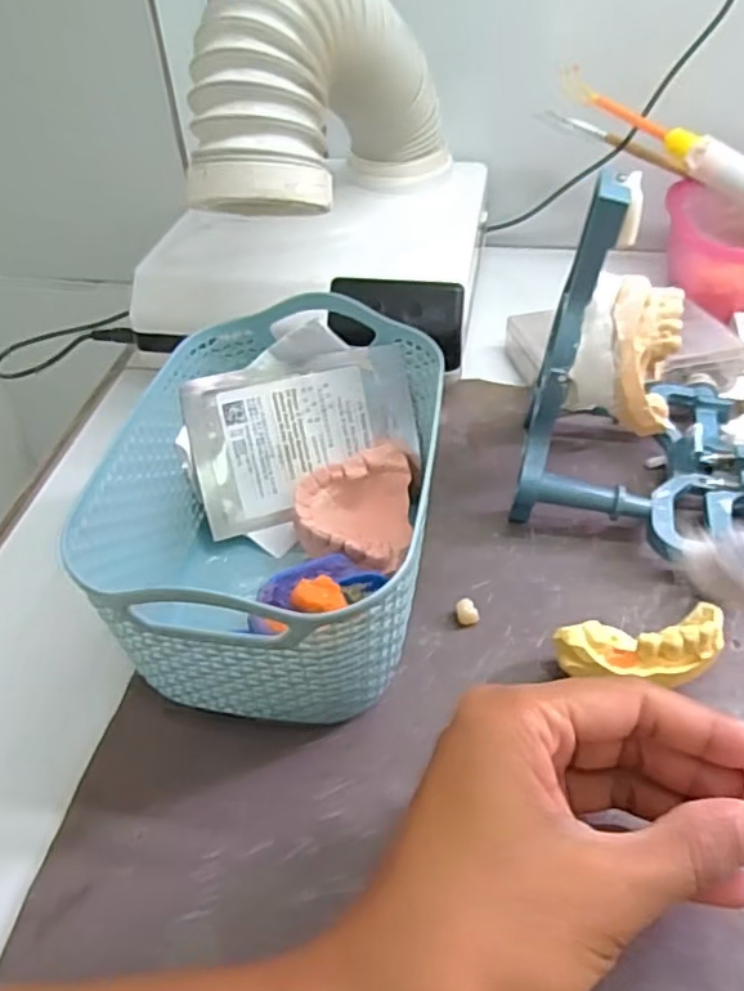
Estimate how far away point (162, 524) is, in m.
0.259
